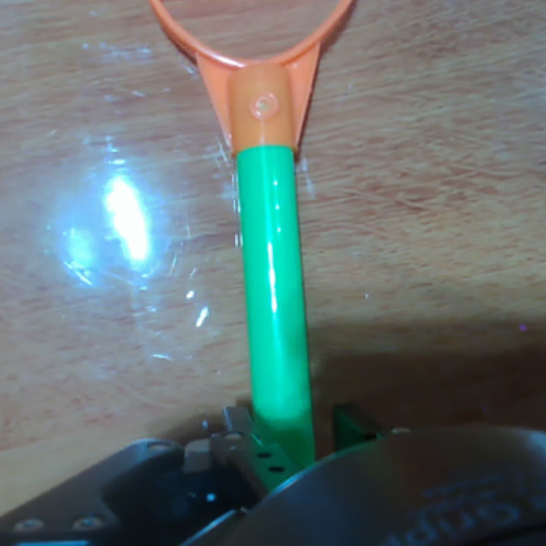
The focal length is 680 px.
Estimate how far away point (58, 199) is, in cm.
25.1
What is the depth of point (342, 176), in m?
0.247
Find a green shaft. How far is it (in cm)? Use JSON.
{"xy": [267, 167], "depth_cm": 22.2}
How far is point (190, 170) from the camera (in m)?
0.249
